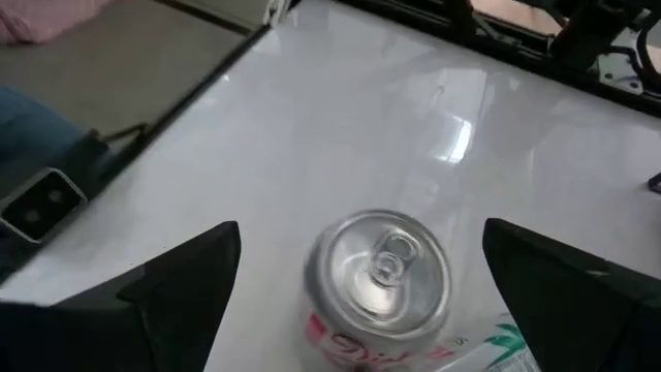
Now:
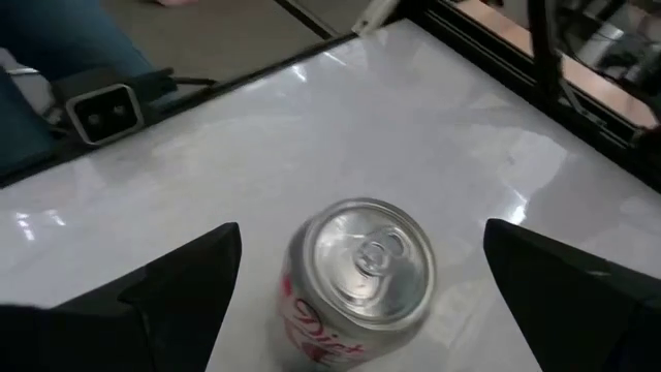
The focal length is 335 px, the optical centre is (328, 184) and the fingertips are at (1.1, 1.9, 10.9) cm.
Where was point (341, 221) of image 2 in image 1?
[345, 244]
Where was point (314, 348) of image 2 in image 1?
[356, 366]
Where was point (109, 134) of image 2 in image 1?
[54, 224]
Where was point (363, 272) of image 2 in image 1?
[383, 286]
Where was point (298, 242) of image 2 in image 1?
[314, 278]
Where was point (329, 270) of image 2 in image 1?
[352, 295]
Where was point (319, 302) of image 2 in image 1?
[354, 330]
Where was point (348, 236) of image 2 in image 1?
[357, 255]
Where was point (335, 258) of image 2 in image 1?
[353, 281]
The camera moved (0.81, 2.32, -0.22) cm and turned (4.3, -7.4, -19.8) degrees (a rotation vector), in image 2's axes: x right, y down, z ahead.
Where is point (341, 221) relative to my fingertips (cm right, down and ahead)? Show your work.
In image 1: (345, 244)
Lens distortion: small
With the camera's turn undone = (345, 244) rotated by (-4.3, 7.4, 19.8) degrees = (362, 281)
Parallax in y = 281 - 221 = 60 px
Pixels from centre = 281 - 184 = 97 px
Depth = (focal length × move down - pixels from centre × move ahead) / parallax = (335 × 2.32 - 97 × (-0.22)) / 60 = (777.2 - (-21.34)) / 60 = 798.54 / 60 = 13.3 cm
Right of the camera = (x - centre x) × depth / focal length = (341 - 328) × 13.3 / 335 = 0.5 cm
Down from the camera = (y - centre y) × depth / focal length = (221 - 184) × 13.3 / 335 = 1.5 cm
From the fingertips = (right, down, depth) - fingertips = (0.5, 1.5, 13.3) - (1.1, 1.9, 10.9) = (-0.6, -0.4, 2.4) cm
Between the fingers? no
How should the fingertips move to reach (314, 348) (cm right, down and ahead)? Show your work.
In image 1: (356, 366)
Lens distortion: small
With the camera's turn undone = (356, 366) rotated by (-4.3, 7.4, 19.8) degrees = (330, 407)
Parallax in y = 407 - 348 = 59 px
Pixels from centre = 407 - 184 = 223 px
Depth = (focal length × move down - pixels from centre × move ahead) / parallax = (335 × 2.32 - 223 × (-0.22)) / 59 = (777.2 - (-49.06)) / 59 = 826.26 / 59 = 14.0 cm
Right of the camera = (x - centre x) × depth / focal length = (314 - 328) × 14.0 / 335 = -0.6 cm
Down from the camera = (y - centre y) × depth / focal length = (348 - 184) × 14.0 / 335 = 6.9 cm
From the fingertips = (right, down, depth) - fingertips = (-0.6, 6.9, 14.0) - (1.1, 1.9, 10.9) = (-1.7, 5.0, 3.1) cm
Between the fingers? no
